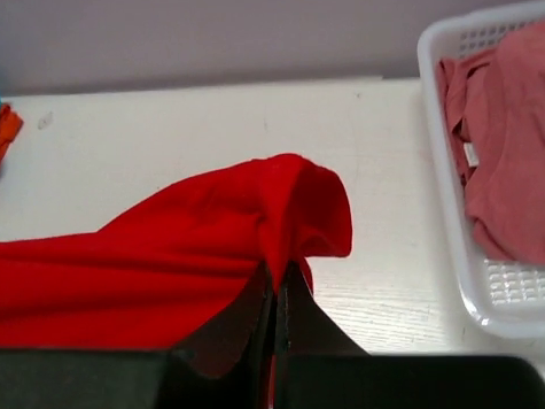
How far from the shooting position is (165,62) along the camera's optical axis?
66.9 centimetres

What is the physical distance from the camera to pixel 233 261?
15.4 cm

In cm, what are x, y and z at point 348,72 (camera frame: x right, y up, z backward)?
(10.7, 18.4, -63.1)

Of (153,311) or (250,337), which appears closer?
(250,337)

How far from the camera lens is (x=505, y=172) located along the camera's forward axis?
1.462ft

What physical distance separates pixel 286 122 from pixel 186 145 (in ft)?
0.486

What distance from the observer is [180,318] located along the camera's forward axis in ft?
0.535

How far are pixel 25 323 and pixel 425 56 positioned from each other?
0.454m

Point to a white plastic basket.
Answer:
(529, 313)

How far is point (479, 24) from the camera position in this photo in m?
0.482

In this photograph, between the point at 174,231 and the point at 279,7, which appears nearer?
the point at 174,231

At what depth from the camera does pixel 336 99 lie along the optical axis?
2.032ft

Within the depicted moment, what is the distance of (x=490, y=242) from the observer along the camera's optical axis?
0.452 m

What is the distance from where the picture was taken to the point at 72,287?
0.171 meters

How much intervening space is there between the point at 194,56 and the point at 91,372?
2.169 ft

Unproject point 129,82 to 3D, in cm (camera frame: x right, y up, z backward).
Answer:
(-22.4, 19.1, -72.5)

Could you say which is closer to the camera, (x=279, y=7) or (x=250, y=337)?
(x=250, y=337)

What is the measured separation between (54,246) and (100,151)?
564 millimetres
